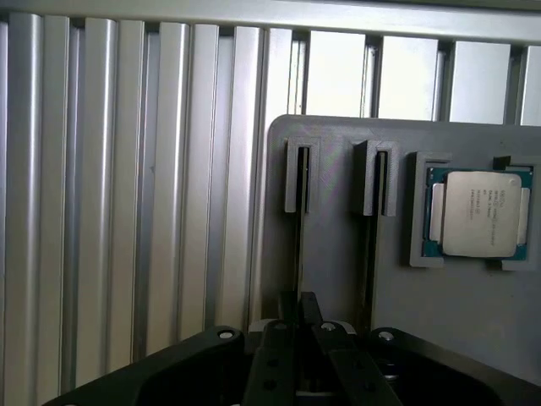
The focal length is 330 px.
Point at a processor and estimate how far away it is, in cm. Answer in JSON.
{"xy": [478, 213], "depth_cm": 16.2}
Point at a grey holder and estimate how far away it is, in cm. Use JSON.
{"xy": [338, 254], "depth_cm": 17.7}
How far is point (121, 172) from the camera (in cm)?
18.2
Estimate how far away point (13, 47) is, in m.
0.18
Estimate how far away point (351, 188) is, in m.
0.17
